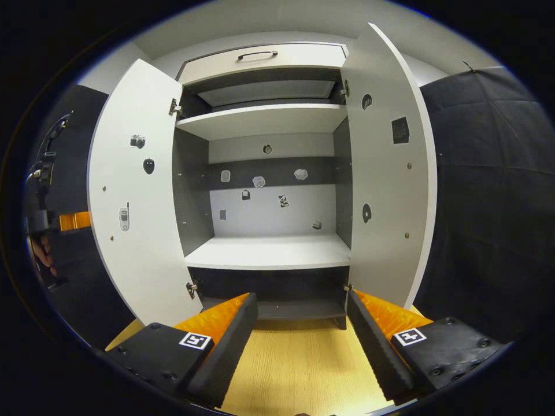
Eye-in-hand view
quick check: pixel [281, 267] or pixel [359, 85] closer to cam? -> It looks like pixel [359, 85] is nearer.
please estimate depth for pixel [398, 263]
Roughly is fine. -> Its depth is about 0.20m.
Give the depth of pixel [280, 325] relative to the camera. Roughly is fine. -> That's 0.53m.
